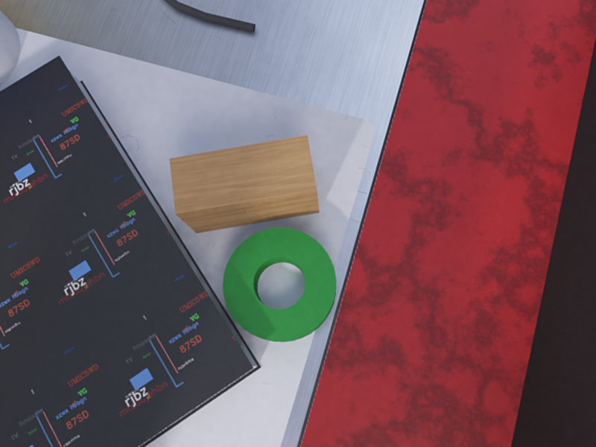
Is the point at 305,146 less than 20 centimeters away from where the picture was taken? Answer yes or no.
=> No.
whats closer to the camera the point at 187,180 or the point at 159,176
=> The point at 187,180.
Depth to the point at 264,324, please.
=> 34.3 centimeters.
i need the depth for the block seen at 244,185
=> 33.0 centimeters.
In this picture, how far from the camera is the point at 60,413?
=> 32.2 centimeters.
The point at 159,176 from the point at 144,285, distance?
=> 8.8 centimeters.
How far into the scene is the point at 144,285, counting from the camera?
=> 33.6 centimeters.
